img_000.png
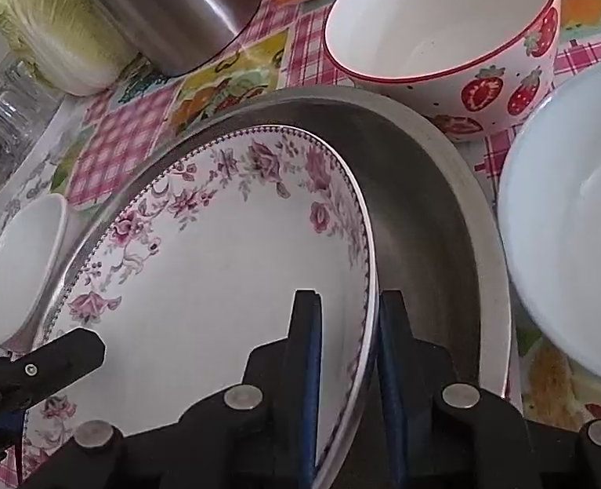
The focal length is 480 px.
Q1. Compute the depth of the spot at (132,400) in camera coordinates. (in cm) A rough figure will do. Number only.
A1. 20

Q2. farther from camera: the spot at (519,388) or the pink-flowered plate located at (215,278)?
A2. pink-flowered plate located at (215,278)

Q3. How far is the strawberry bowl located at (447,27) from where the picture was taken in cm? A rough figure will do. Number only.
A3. 24

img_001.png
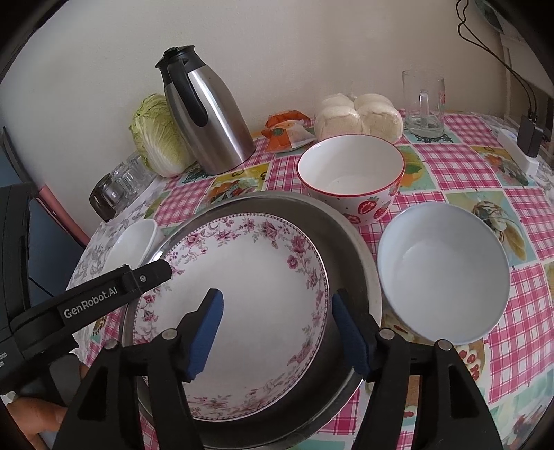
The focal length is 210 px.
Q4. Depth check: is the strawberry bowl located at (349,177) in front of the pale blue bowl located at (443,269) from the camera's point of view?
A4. No.

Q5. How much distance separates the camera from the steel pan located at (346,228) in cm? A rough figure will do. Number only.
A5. 15

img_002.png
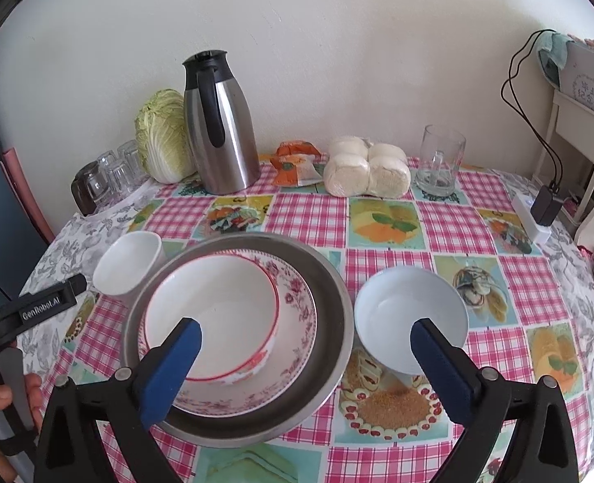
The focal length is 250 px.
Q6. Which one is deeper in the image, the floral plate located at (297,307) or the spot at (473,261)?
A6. spot at (473,261)

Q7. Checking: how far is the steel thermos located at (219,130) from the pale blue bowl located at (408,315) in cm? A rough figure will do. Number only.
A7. 36

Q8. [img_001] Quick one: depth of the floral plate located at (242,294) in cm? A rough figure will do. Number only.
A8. 18

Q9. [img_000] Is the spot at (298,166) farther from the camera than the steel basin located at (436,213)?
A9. Yes.

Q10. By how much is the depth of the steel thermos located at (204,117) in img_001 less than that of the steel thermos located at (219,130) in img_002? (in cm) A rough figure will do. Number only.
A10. 7

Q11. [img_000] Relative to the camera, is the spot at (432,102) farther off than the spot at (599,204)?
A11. Yes.

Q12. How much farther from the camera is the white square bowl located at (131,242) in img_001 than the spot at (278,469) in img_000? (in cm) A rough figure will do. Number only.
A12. 21

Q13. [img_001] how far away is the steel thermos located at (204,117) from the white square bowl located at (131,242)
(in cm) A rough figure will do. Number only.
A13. 23

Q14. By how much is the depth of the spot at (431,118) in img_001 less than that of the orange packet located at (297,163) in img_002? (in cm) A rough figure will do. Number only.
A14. 20

